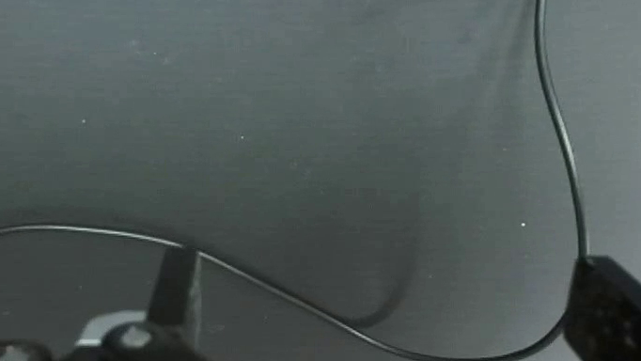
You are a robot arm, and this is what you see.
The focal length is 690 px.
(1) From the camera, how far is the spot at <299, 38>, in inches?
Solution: Roughly 15.0 inches.
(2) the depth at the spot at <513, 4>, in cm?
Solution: Roughly 38.5 centimetres.
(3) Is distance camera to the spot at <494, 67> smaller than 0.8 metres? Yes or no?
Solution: Yes.
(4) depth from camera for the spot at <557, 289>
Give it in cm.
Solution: Roughly 45.5 centimetres.
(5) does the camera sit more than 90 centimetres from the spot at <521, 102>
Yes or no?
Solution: No.
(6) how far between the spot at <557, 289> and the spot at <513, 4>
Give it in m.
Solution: Roughly 0.185 metres.
